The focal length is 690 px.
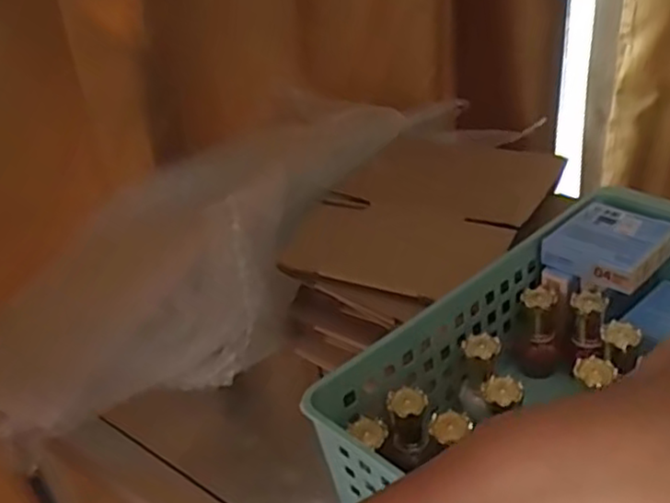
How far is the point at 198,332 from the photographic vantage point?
1.571 feet

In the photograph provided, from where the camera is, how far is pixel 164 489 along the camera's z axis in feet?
2.149

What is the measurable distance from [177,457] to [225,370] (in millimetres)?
281

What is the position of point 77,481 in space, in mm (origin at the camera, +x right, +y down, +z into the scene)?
(-224, 200, 608)

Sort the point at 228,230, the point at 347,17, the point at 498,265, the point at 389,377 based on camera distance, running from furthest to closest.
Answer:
the point at 347,17 → the point at 228,230 → the point at 498,265 → the point at 389,377

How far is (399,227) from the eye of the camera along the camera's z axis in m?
0.573

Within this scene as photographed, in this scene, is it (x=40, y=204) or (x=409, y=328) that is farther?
(x=40, y=204)

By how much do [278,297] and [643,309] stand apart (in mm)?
252

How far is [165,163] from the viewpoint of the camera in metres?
0.645

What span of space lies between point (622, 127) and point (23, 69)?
0.805 m

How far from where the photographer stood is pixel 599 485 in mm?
212

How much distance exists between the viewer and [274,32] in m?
0.650

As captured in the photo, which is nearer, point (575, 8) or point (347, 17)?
point (347, 17)

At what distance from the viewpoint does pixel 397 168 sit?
1.858ft

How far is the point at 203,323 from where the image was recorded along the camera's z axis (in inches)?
18.95

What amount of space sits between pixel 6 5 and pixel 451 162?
1.193 ft

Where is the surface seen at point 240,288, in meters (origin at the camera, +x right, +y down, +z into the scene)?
(-0.065, 0.026, 0.479)

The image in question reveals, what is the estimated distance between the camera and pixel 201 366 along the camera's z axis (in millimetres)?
475

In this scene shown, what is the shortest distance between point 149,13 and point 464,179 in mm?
297

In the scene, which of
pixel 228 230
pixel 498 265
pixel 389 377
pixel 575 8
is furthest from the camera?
pixel 575 8

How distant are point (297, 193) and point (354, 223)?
2.04 inches

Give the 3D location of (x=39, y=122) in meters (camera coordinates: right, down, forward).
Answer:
(-0.262, -0.115, 0.619)

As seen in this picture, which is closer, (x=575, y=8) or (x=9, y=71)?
(x=9, y=71)
